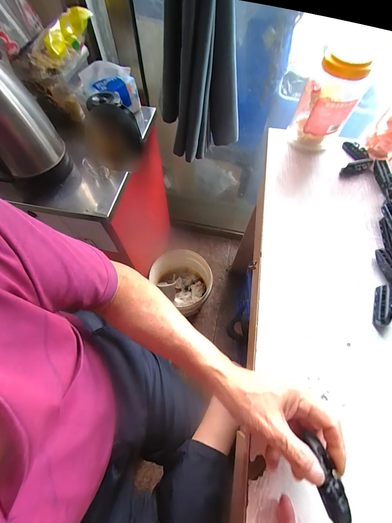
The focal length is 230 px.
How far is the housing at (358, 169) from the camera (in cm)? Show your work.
Endpoints: (339, 173), (373, 162)
Real size ≈ 7.7 cm
Apparent size = √((373 - 339)² + (173 - 162)²) = 36 px
Distance = focal length · real size / apparent size = 230 · 7.7 / 36 = 49.2 cm
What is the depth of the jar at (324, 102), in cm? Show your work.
Endpoints: (353, 60), (296, 147)
Real size ≈ 21.2 cm
Apparent size = √((353 - 296)² + (147 - 60)²) = 104 px
Distance = focal length · real size / apparent size = 230 · 21.2 / 104 = 46.9 cm
